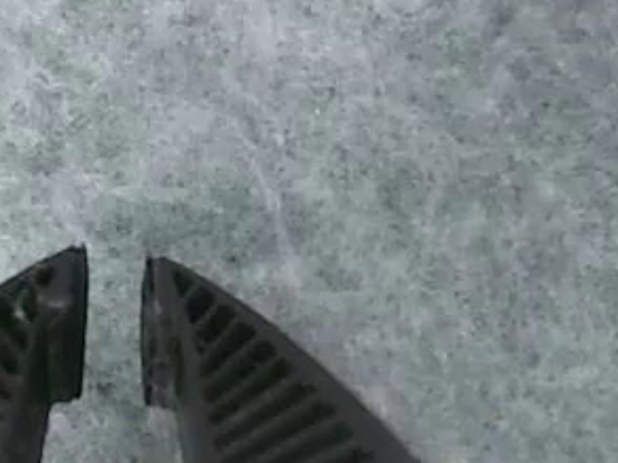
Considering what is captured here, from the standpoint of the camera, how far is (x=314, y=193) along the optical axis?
0.197 m

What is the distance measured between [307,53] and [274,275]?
0.152ft

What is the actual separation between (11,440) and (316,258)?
0.103 meters

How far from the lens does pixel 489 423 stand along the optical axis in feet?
0.658

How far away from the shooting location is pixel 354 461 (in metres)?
0.103

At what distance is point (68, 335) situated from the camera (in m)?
0.127

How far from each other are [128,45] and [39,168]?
3.1cm

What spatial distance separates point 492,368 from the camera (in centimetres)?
20.1

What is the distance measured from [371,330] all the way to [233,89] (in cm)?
5.6

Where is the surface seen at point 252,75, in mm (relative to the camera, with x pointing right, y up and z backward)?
(-11, 32, -195)

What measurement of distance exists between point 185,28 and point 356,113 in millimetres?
40

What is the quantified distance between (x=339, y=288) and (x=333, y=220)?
0.045 ft

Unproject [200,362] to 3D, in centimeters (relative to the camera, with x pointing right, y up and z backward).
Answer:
(-1.3, -1.6, -11.7)

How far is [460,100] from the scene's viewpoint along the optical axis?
0.668ft

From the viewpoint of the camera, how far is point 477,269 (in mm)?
202

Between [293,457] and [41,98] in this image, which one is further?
[41,98]

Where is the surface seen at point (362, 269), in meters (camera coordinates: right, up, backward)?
(0.011, -0.008, -0.198)

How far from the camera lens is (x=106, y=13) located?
19.0 centimetres

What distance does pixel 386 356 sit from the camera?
198mm
